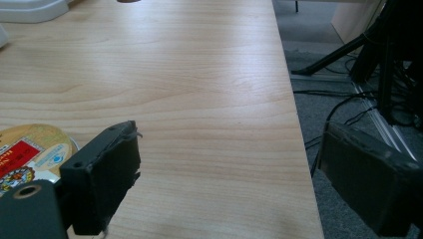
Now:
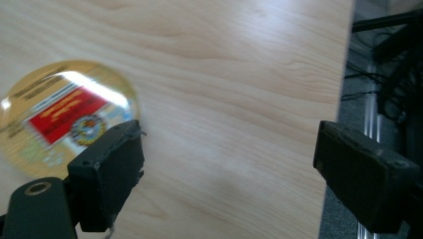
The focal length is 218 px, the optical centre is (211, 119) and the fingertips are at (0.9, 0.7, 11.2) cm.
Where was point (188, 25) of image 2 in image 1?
[131, 83]
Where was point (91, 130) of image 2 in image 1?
[16, 183]
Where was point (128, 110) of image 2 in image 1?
[59, 153]
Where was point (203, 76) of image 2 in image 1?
[148, 115]
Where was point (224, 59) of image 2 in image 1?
[168, 96]
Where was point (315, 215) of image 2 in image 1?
[310, 211]
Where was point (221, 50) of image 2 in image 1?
[165, 91]
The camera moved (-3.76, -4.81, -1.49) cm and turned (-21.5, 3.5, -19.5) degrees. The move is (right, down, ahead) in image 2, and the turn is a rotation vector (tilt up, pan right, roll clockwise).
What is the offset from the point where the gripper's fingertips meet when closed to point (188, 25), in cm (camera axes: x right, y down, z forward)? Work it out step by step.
In image 1: (131, 83)
Lens distortion: small
With the camera's turn undone = (131, 83) rotated by (21.5, -3.5, 19.5) degrees = (136, -47)
Parallax in y = -47 - 25 = -72 px
Pixels from centre = -47 - 119 = -166 px
Depth = (focal length × move down - pixels from centre × move ahead) / parallax = (218 × (-4.81) - (-166) × (-1.49)) / (-72) = (-1048.58 - 247.34) / (-72) = -1295.92 / (-72) = 18.0 cm
Right of the camera = (x - centre x) × depth / focal length = (188 - 211) × 18.0 / 218 = -1.9 cm
Down from the camera = (y - centre y) × depth / focal length = (25 - 119) × 18.0 / 218 = -7.8 cm
From the fingertips = (right, down, depth) - fingertips = (-1.9, -7.8, 18.0) - (0.9, 0.7, 11.2) = (-2.8, -8.5, 6.8) cm
Would the fingertips close on that exact spot? no
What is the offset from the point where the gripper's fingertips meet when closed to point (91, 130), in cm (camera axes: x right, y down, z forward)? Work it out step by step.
In image 1: (16, 183)
Lens distortion: small
With the camera's turn undone = (16, 183) rotated by (21.5, -3.5, 19.5) degrees = (-10, 26)
Parallax in y = 26 - 130 = -104 px
Pixels from centre = 26 - 119 = -93 px
Depth = (focal length × move down - pixels from centre × move ahead) / parallax = (218 × (-4.81) - (-93) × (-1.49)) / (-104) = (-1048.58 - 138.57) / (-104) = -1187.15 / (-104) = 11.4 cm
Right of the camera = (x - centre x) × depth / focal length = (91 - 211) × 11.4 / 218 = -6.3 cm
Down from the camera = (y - centre y) × depth / focal length = (130 - 119) × 11.4 / 218 = 0.6 cm
From the fingertips = (right, down, depth) - fingertips = (-6.3, 0.6, 11.4) - (0.9, 0.7, 11.2) = (-7.2, -0.1, 0.2) cm
Would the fingertips close on that exact spot? no
